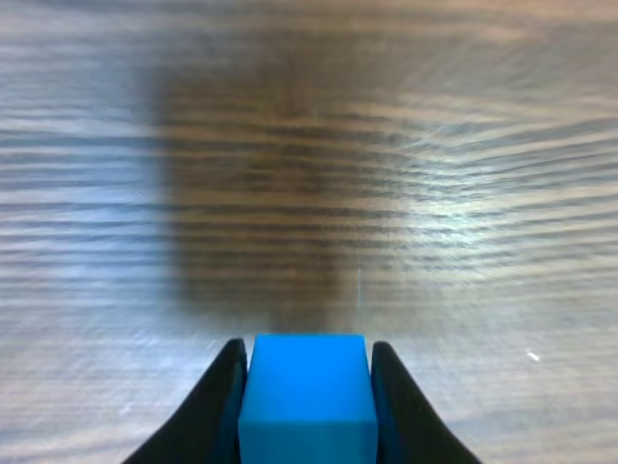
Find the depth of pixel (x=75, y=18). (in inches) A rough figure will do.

3in

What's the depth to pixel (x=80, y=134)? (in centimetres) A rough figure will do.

10cm

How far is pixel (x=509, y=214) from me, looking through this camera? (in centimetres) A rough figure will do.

11cm

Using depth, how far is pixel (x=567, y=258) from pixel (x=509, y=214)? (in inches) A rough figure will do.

1in

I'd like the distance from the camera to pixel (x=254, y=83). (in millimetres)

94mm

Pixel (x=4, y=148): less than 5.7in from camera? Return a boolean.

true

